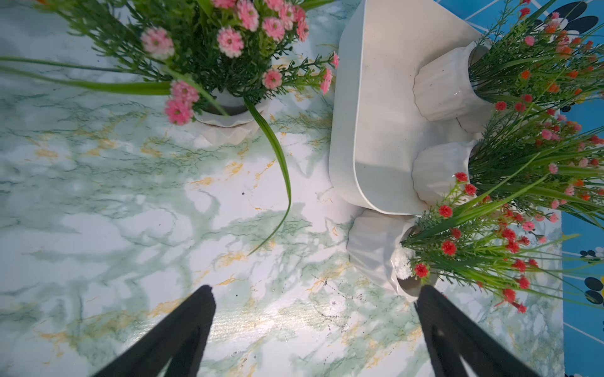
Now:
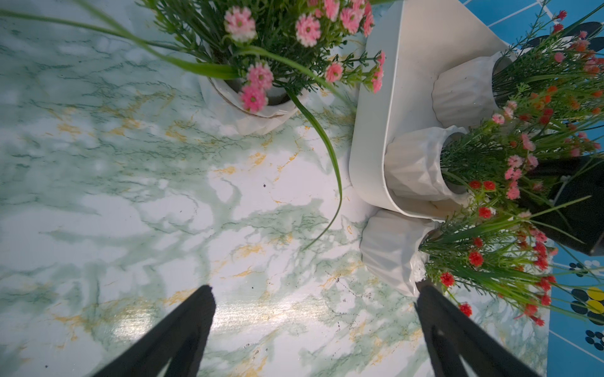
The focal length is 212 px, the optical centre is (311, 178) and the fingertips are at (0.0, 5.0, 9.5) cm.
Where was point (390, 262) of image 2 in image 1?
[373, 261]
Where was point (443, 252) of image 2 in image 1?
[424, 246]
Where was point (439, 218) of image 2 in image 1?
[419, 213]
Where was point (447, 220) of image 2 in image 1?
[425, 215]
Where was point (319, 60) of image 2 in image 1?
[259, 68]
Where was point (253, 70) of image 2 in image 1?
[175, 84]
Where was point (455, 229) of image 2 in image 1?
[431, 223]
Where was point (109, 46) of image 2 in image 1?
[82, 72]
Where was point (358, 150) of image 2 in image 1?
[334, 152]
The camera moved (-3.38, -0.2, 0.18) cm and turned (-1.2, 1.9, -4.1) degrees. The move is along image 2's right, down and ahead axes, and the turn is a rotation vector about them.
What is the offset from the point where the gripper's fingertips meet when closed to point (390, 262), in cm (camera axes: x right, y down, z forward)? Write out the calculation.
Same point in image 1: (373, 261)
Lens distortion: small
Corrected for the turn = (373, 261) rotated by (1.2, -1.9, 4.1) degrees = (359, 259)
Disparity in x = 359 - 390 = -31 px
Pixels from centre = 359 - 311 = 48 px
Depth = (focal length × move right - pixels from centre × move ahead) / disparity = (212 × (-3.38) - 48 × 0.18) / (-31) = (-716.56 - 8.64) / (-31) = -725.2 / (-31) = 23.4 cm
Right of the camera ≈ 8.7 cm
Down from the camera ≈ 8.8 cm
Offset = (right, down, depth) - fingertips = (8.7, 8.8, 23.4) - (0.0, 5.0, 9.5) = (8.7, 3.8, 13.9) cm
If I closed now, would that point be between the fingertips? no
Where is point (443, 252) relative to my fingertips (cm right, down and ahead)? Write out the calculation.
Same point in image 1: (424, 246)
Lens distortion: small
Corrected for the turn = (424, 246) rotated by (1.2, -1.9, 4.1) degrees = (410, 248)
Disparity in x = 410 - 443 = -33 px
Pixels from centre = 410 - 311 = 99 px
Depth = (focal length × move right - pixels from centre × move ahead) / disparity = (212 × (-3.38) - 99 × 0.18) / (-33) = (-716.56 - 17.82) / (-33) = -734.38 / (-33) = 22.3 cm
Right of the camera ≈ 13.9 cm
Down from the camera ≈ 7.4 cm
Offset = (right, down, depth) - fingertips = (13.9, 7.4, 22.3) - (0.0, 5.0, 9.5) = (13.9, 2.4, 12.8) cm
If I closed now, would that point be between the fingertips? no
